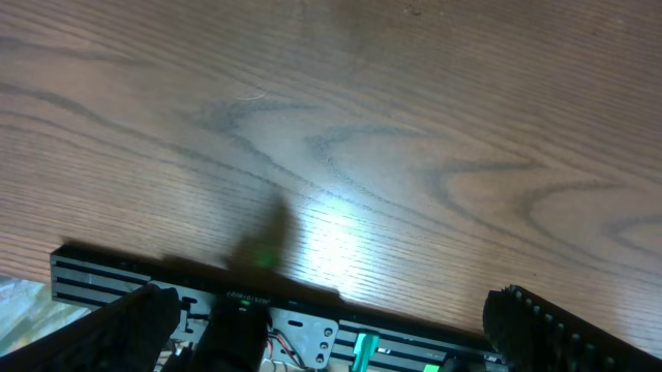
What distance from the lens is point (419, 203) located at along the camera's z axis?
328 millimetres

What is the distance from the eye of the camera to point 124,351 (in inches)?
3.12

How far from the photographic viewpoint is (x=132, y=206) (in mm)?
336

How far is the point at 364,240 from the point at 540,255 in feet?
0.600

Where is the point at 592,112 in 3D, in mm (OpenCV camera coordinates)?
(230, -66, 296)

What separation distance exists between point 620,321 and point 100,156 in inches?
22.55

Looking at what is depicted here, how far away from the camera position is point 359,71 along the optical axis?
0.947ft

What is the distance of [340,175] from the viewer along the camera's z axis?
12.60 inches

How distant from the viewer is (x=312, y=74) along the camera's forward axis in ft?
0.952

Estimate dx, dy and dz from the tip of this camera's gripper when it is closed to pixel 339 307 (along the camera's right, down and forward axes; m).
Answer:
(0.008, 0.100, 0.276)

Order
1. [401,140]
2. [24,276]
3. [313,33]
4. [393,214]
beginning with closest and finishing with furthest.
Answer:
[313,33] → [401,140] → [393,214] → [24,276]

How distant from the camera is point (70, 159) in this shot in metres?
0.321

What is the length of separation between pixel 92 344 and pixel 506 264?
36.7 centimetres

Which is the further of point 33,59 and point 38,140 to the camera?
point 38,140

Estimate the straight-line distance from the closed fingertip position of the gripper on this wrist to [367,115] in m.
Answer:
0.230

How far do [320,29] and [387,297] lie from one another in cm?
27.5

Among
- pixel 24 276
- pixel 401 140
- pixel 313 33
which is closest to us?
pixel 313 33

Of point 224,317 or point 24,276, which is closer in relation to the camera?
point 224,317

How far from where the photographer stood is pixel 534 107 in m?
0.295

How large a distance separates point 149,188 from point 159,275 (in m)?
0.091

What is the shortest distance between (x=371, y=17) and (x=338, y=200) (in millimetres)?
165

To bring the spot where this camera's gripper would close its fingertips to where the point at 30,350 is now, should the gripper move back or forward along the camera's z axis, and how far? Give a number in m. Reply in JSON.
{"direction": "back", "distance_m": 0.036}

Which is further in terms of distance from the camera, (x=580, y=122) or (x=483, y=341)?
(x=483, y=341)

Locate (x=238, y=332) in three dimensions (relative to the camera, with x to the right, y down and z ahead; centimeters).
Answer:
(-9.3, 14.3, 32.7)

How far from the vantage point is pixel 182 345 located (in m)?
0.344

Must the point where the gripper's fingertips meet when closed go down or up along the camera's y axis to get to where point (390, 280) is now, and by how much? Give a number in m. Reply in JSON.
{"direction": "down", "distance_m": 0.067}

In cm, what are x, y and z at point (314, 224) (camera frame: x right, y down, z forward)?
(-1.8, 3.8, 33.8)
